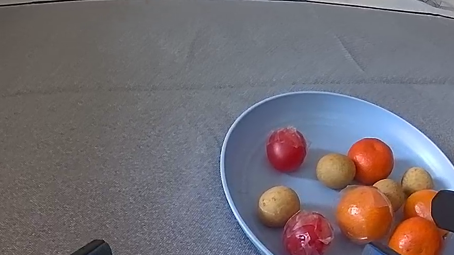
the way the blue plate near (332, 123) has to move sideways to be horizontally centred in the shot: left.
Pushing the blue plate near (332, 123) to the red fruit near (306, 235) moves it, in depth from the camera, closer
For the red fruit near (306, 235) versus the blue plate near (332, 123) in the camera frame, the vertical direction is down.
